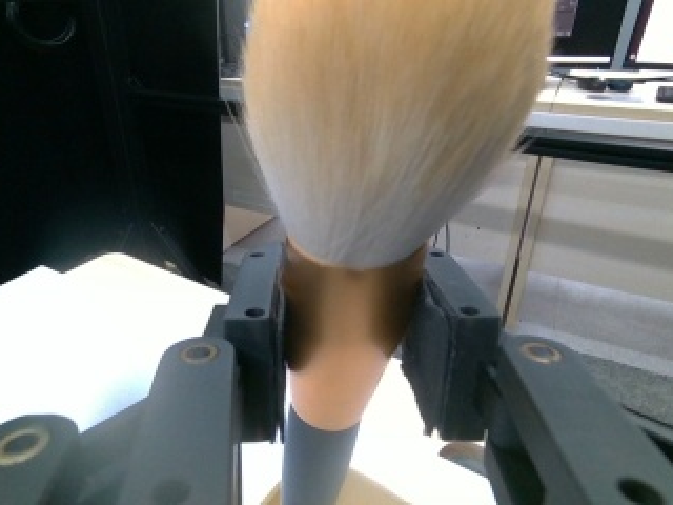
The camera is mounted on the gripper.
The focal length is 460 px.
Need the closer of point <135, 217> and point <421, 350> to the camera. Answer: point <421, 350>
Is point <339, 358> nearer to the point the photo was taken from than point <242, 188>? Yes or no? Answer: yes
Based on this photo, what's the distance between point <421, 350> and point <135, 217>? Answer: 1620 millimeters
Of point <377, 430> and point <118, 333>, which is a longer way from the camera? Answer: point <118, 333>
